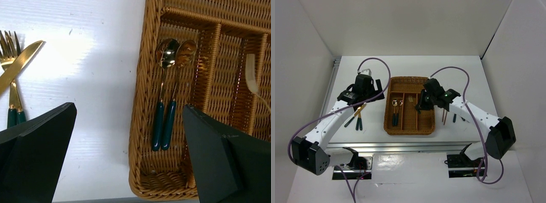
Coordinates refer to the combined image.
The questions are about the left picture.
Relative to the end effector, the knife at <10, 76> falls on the left.
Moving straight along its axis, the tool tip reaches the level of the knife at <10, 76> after 10.5 cm.
